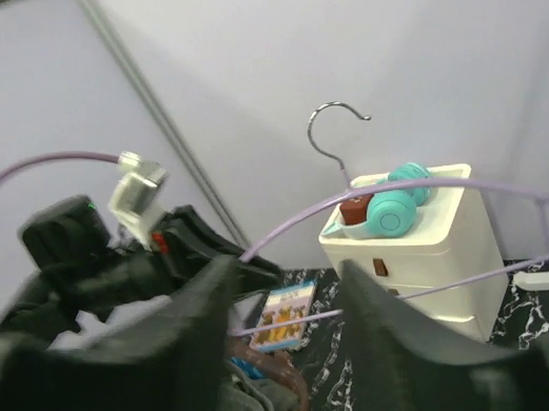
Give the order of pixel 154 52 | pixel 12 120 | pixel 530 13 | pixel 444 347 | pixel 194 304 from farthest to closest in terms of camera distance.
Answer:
pixel 154 52 → pixel 12 120 → pixel 530 13 → pixel 194 304 → pixel 444 347

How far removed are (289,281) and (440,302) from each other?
57.0 cm

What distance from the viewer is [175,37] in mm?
953

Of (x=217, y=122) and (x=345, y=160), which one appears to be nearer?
(x=345, y=160)

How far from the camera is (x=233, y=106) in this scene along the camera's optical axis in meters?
0.991

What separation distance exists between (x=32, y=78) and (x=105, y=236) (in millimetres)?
660

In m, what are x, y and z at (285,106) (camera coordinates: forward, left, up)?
(0.921, -0.024, 0.218)

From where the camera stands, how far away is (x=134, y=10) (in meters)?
0.963

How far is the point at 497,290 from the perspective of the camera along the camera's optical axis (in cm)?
77.9

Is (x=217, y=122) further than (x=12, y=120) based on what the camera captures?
Yes

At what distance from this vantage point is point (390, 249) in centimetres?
70.8

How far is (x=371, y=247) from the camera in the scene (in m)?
0.732

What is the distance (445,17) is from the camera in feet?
2.174

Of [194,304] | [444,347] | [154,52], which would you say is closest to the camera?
[444,347]

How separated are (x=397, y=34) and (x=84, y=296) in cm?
63.6

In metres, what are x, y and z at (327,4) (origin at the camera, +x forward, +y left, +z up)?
(0.745, -0.095, 0.362)

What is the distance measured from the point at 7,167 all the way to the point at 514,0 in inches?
37.80

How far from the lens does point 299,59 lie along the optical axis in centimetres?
83.5

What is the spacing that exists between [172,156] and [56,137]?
0.966 ft

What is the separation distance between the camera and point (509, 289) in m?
0.805

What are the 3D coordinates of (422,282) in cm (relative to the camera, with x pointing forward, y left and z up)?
(71.1, -25.9, -13.6)

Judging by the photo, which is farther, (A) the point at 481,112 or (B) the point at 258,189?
(B) the point at 258,189

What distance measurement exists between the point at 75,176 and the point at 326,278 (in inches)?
26.70
